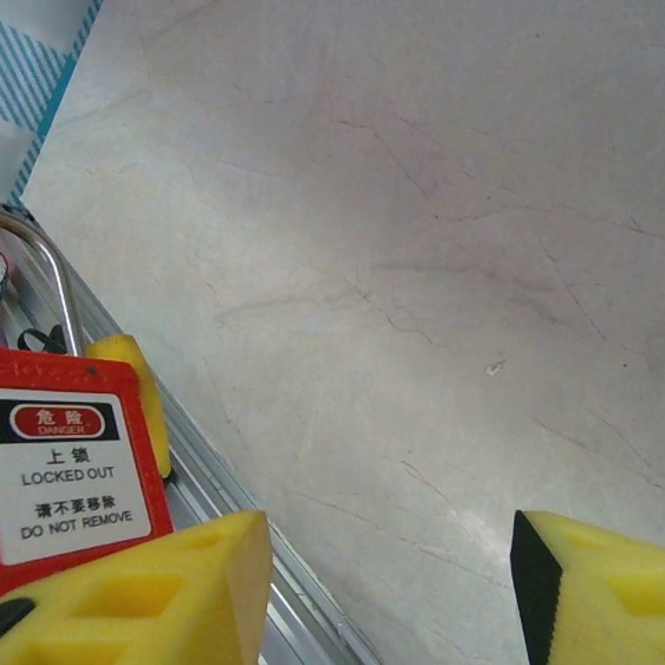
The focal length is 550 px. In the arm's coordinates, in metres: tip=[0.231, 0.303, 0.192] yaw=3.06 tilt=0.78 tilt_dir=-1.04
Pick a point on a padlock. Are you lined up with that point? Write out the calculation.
Padlock: at (43, 478)
Spot straight below the gripper: (585, 464)
Gap right in the picture ≈ -0.050 m
Gap up in the picture ≈ 0.010 m, after correcting for the viewing angle (in raw pixels, the point is below the landing spot)
Picture right, in the arm's axes = (cos(yaw), sin(yaw)) = (cos(3.06), sin(3.06)) = (-0.997, 0.082)
Picture up, in the arm's axes = (-sin(yaw), cos(yaw)) = (-0.082, -0.997)
Move = gap right × picture right + gap up × picture up = -0.050 × (-0.997, 0.082) + 0.010 × (-0.082, -0.997) = (0.049, -0.014) m
Target = tip + move = (0.231, 0.303) + (0.049, -0.014) = (0.280, 0.289) m
Length of the move = √(0.049² + (-0.014)²) = 0.051 m
Lined up (within 0.02 m)? 0.051 ≥ 0.02, so no
